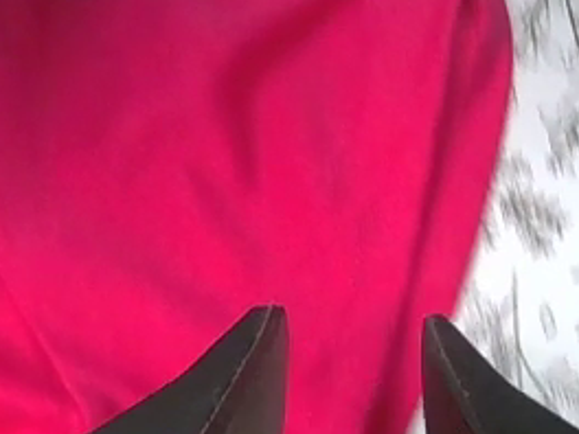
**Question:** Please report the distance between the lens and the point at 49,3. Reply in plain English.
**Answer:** The point at 49,3 sits about 25.6 cm away.

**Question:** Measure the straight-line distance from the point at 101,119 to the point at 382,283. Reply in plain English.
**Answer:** Just about 9.2 cm.

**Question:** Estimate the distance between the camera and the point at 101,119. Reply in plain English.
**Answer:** The depth is 24.5 cm.

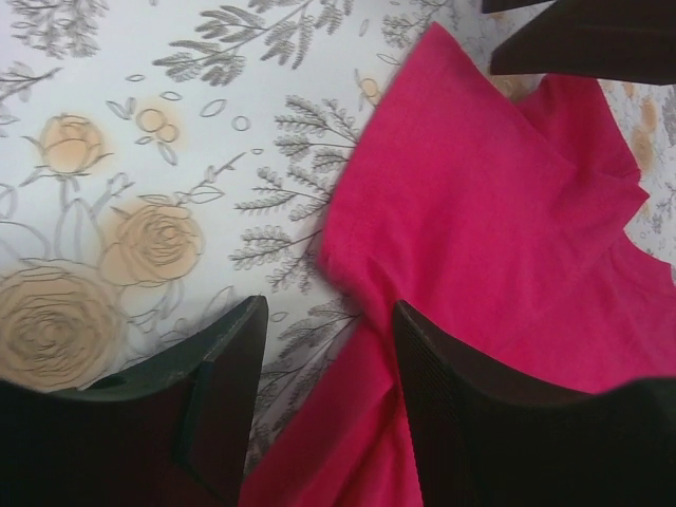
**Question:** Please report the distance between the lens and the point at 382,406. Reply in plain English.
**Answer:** The point at 382,406 sits about 15.8 cm away.

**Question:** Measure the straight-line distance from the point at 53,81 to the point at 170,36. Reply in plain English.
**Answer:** Just about 4.3 cm.

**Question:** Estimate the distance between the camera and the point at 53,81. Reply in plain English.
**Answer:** The depth is 12.6 cm.

